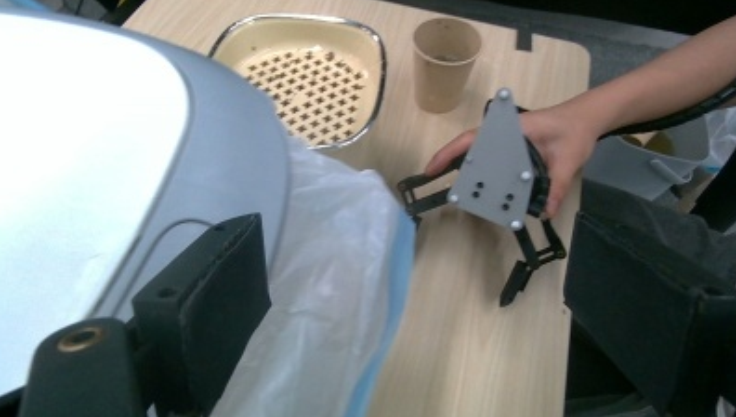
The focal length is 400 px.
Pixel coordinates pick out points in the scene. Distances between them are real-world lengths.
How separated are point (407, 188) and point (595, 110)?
176mm

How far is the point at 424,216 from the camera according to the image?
40.4 cm

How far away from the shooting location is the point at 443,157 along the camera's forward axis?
0.33 meters

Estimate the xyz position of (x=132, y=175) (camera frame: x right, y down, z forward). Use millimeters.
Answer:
(-73, -10, 126)

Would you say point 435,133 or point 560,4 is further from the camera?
point 560,4

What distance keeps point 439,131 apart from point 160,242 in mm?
383

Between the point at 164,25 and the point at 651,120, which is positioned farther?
the point at 164,25

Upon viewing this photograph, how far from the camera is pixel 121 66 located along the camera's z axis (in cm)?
15.0

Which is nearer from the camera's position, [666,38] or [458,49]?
[458,49]

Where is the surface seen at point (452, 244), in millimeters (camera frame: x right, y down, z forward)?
(82, 35, 390)

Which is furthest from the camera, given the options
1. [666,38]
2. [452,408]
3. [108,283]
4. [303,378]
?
[666,38]

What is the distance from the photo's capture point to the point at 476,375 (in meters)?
0.33

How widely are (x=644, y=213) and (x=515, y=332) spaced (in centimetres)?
27.8

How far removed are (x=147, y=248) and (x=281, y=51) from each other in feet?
0.98

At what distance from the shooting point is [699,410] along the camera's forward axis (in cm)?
6.6

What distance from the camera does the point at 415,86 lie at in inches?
18.19

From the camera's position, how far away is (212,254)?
75 mm

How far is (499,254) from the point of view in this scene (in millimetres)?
385

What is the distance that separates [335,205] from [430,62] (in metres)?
0.30

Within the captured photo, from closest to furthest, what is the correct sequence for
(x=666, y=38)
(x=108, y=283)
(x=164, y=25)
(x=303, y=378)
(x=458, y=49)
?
(x=108, y=283), (x=303, y=378), (x=458, y=49), (x=164, y=25), (x=666, y=38)

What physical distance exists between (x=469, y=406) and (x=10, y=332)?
0.30 meters

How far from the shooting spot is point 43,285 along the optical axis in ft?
0.37

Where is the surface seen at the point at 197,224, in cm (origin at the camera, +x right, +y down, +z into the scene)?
(-5.0, 0.5, 11.9)
